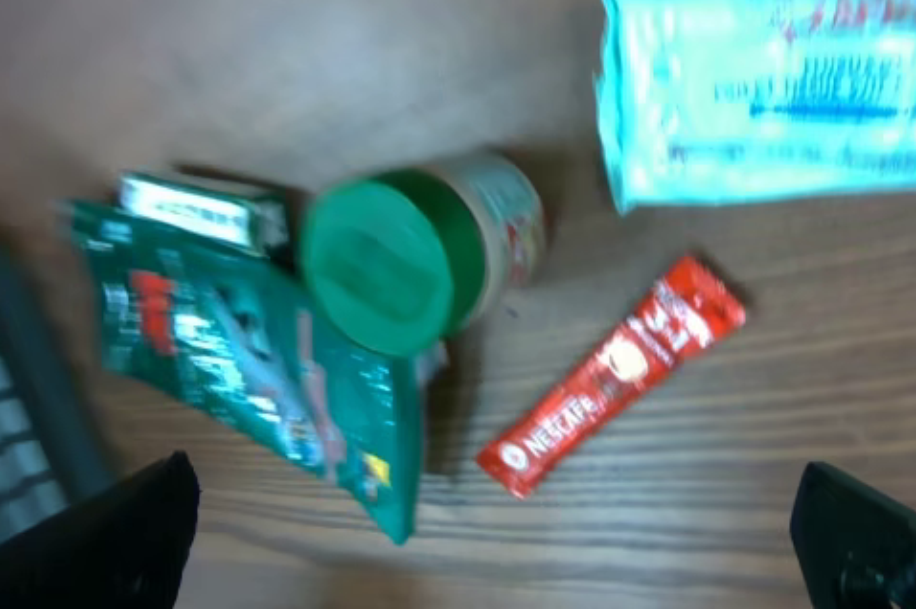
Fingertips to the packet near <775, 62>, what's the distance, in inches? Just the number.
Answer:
6.3
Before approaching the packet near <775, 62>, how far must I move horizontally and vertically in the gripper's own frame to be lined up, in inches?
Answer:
3.3 to the right, then 1.9 up
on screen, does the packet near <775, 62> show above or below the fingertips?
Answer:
above
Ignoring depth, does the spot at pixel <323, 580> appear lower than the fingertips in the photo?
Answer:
yes
